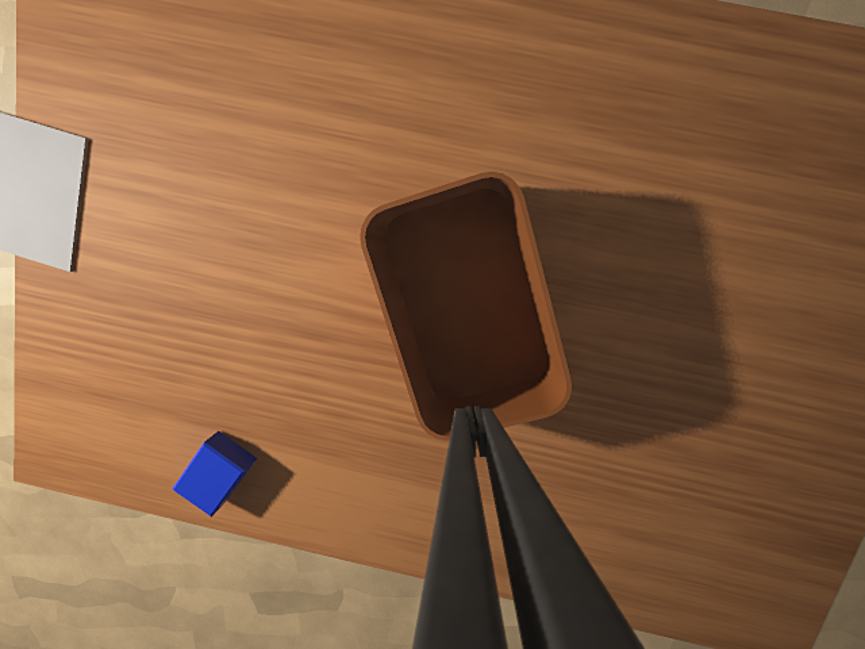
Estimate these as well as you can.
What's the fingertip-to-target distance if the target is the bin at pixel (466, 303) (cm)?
It measures 14.4 cm.

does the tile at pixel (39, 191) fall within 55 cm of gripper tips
Yes

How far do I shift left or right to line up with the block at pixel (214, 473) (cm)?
Best guess: 15.9 cm to the left.

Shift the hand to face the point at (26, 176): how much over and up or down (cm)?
Shift it 27.3 cm to the left and 9.2 cm up.

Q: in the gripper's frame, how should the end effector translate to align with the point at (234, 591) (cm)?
Move 16.4 cm to the left and 20.9 cm down to align with the point at (234, 591).

